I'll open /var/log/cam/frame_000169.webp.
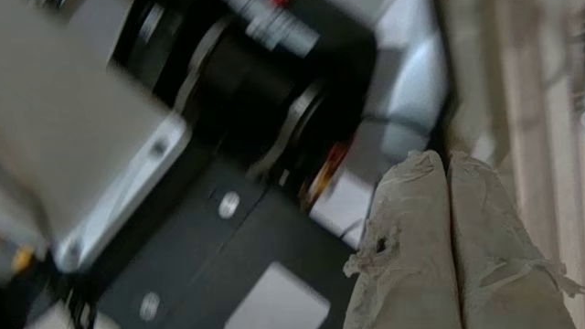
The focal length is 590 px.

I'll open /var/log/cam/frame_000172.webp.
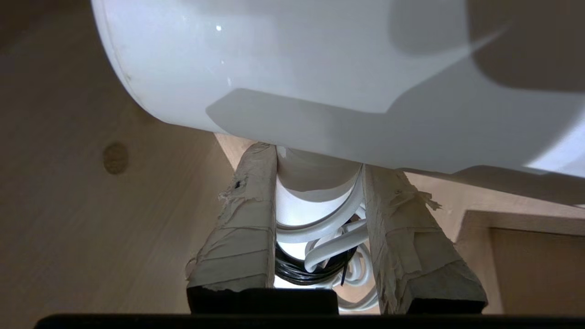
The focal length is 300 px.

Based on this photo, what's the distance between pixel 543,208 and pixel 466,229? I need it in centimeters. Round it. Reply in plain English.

The 3D distance between pixel 543,208 and pixel 466,229 comes to 4 centimeters.

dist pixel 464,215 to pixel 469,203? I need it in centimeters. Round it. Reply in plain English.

The estimated distance from pixel 469,203 to pixel 464,215 is 1 centimeter.

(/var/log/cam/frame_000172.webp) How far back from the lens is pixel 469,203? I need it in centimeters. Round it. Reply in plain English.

Pixel 469,203 lies at roughly 18 centimeters from the camera.

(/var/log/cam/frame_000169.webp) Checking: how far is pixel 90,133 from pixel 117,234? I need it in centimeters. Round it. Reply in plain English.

The 3D distance between pixel 90,133 and pixel 117,234 comes to 8 centimeters.

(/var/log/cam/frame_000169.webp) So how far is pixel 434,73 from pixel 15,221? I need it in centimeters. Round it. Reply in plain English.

Pixel 434,73 and pixel 15,221 are 42 centimeters apart.

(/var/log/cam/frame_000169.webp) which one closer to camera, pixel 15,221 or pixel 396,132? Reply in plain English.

Weighing pixel 15,221 against pixel 396,132 for camera distance, the nearer is pixel 15,221.

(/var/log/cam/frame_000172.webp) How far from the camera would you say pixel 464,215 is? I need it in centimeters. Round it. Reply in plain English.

The depth at pixel 464,215 is 18 centimeters.

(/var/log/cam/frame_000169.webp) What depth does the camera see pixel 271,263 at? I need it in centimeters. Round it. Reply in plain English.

The estimated depth of pixel 271,263 from the camera is 44 centimeters.

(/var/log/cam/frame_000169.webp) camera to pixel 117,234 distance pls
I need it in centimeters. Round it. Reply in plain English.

Pixel 117,234 has a depth from the camera of 46 centimeters.

